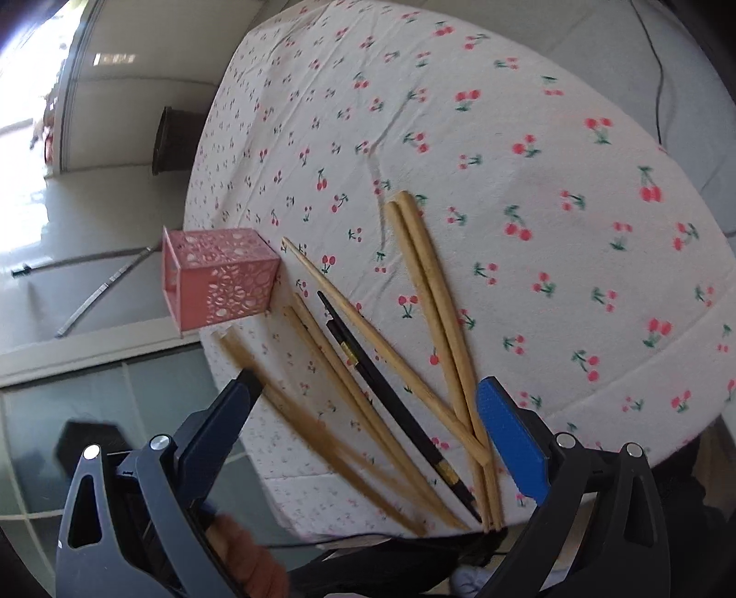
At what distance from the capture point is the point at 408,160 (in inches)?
6.13

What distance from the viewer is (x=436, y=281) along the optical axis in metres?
0.15

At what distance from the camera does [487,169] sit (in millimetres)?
125

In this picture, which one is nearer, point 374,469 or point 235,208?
point 374,469

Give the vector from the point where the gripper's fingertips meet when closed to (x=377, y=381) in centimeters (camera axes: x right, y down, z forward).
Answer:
(0.9, 1.9, 6.9)

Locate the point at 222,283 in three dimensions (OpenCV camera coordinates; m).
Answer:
(-0.123, -0.018, 0.228)

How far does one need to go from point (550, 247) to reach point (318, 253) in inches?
6.60

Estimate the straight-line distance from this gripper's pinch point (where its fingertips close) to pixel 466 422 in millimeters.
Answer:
73

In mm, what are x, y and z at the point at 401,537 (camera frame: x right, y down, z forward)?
(39, 241, 217)

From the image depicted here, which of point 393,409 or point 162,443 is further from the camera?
point 393,409

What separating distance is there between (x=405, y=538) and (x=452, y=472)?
13.2cm

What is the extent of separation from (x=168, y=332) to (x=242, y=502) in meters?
0.39

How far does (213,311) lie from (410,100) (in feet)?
0.78

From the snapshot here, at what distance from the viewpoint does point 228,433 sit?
8.6 centimetres

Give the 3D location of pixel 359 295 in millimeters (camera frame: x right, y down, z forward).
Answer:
(-2, -6, 200)

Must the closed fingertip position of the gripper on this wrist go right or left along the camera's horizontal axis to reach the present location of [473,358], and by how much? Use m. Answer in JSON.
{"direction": "right", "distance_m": 0.061}

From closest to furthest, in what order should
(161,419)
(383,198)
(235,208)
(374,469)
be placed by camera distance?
(383,198) < (374,469) < (235,208) < (161,419)

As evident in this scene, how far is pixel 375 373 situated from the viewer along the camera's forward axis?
20.0 centimetres

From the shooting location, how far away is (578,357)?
0.355 ft

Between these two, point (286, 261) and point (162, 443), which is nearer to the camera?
point (162, 443)

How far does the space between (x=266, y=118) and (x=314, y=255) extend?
17.0cm

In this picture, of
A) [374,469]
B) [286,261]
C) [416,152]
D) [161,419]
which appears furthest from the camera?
[161,419]

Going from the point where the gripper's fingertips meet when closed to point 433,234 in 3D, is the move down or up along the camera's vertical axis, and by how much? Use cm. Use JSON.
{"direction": "up", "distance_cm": 7.6}

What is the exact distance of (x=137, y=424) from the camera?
37.6 centimetres

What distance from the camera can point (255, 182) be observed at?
277 mm

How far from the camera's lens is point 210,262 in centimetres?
21.2

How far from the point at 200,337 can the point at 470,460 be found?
0.55 meters
